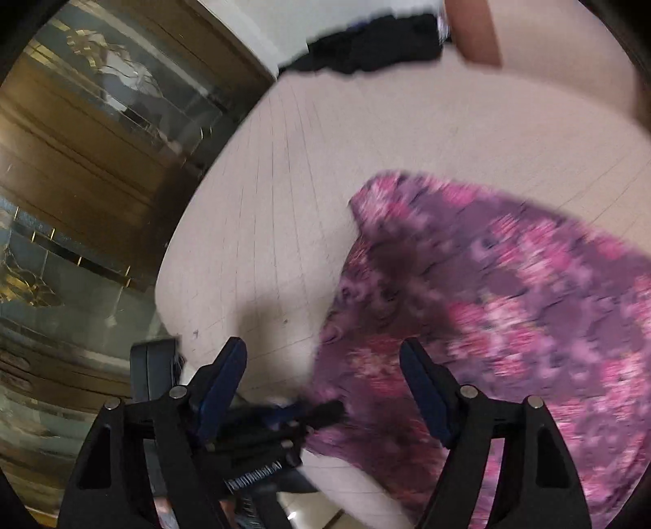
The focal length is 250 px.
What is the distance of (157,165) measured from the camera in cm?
80.3

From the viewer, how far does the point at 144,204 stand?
0.815 m

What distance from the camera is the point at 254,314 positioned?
303mm

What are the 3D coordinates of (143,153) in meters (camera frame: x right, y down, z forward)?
(-0.739, -0.493, 0.739)

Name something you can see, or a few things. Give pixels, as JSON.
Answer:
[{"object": "wooden glass-door cabinet", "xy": [81, 163]}, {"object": "black garment", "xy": [366, 45]}]

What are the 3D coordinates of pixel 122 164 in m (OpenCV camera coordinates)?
(-0.806, -0.439, 0.685)

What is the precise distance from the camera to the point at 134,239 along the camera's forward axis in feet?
2.706

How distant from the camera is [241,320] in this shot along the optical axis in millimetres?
313

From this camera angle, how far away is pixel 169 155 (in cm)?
82.0

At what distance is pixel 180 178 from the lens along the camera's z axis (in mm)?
900

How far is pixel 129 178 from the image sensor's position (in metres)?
0.730
